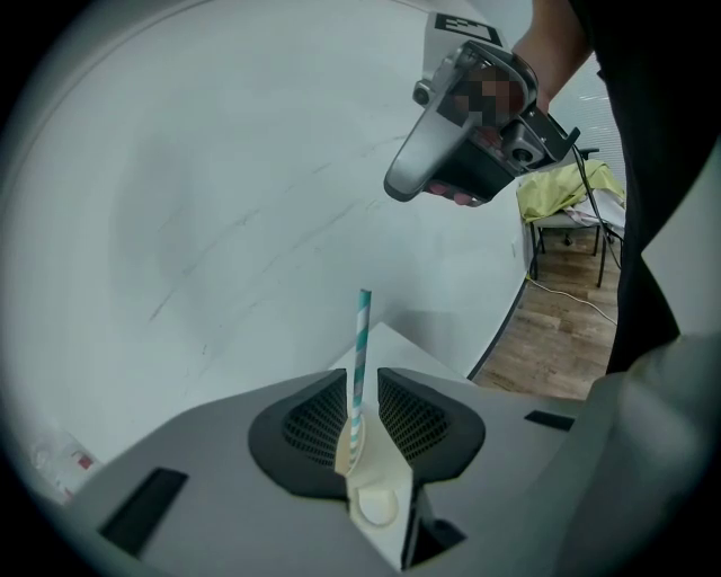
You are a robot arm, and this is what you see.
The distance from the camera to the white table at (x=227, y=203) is 26 centimetres.
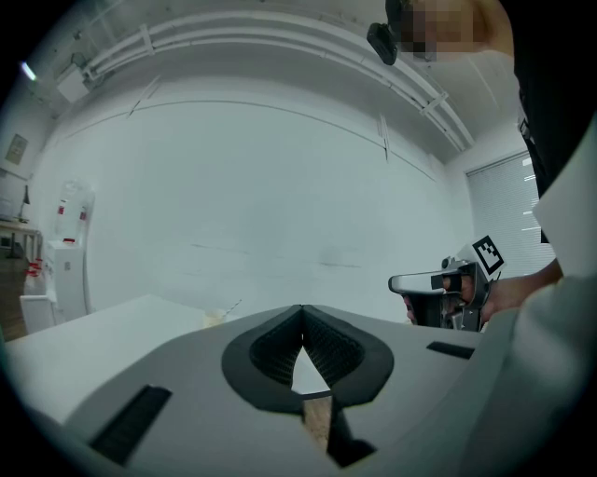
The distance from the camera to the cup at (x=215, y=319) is 39 centimetres.
